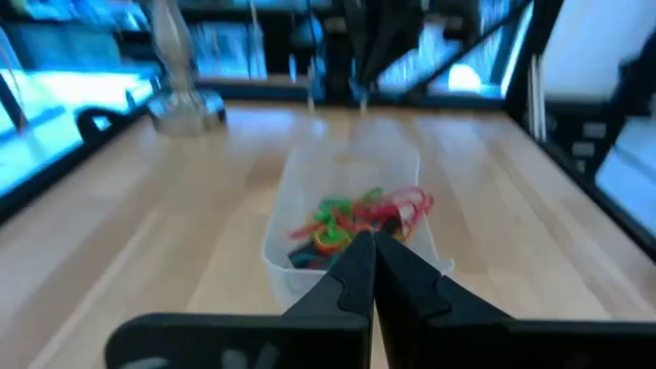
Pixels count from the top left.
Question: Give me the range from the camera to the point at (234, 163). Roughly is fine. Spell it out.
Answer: forty-nine centimetres

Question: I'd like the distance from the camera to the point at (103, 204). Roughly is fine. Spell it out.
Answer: forty centimetres

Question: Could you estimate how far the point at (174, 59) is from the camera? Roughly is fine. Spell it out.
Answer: fifty-three centimetres

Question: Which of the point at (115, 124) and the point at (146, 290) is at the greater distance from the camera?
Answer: the point at (115, 124)

